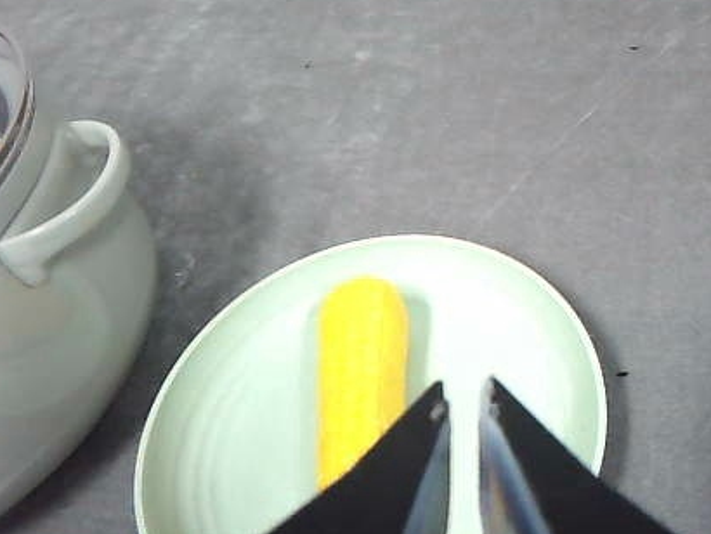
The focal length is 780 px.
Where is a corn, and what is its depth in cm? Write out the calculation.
Pixel: (361, 373)
Edges: (318, 383), (406, 383)
Size in pixels = 406 - 318 = 88 px
True size ~ 3.9 cm
Distance from the camera = focal length * true size / size in pixels = 780 * 3.9 / 88 = 34.6 cm
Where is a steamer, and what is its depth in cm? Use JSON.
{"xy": [2, 338], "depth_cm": 30.2}
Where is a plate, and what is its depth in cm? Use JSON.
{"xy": [228, 425], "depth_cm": 36.3}
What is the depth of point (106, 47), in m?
0.613
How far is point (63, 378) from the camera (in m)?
0.331
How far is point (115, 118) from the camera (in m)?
0.549
